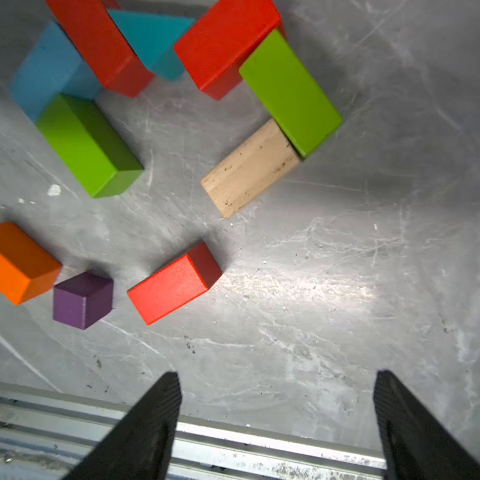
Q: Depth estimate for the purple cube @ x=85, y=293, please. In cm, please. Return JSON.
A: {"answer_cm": 21.3}
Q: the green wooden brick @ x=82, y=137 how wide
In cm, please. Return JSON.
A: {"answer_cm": 3.9}
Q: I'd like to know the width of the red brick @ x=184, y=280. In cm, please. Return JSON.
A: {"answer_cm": 2.9}
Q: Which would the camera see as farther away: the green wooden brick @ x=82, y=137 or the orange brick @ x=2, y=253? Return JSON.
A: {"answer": "orange brick"}
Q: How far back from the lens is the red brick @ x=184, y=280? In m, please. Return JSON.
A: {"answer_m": 0.191}
